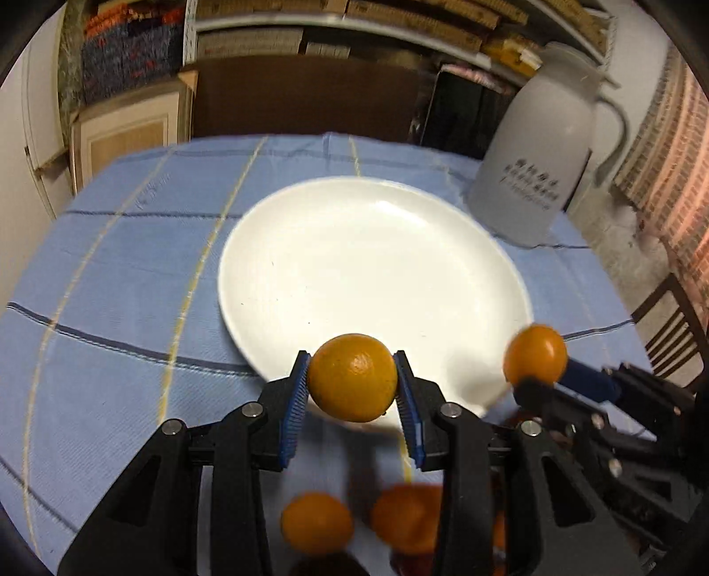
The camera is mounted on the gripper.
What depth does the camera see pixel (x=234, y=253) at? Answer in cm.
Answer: 18.9 centimeters
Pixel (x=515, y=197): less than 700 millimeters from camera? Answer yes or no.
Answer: yes
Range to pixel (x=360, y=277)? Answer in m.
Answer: 0.233 meters
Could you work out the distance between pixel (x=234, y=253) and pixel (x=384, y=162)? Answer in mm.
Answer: 318 millimeters
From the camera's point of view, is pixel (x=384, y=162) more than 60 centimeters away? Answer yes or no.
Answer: no
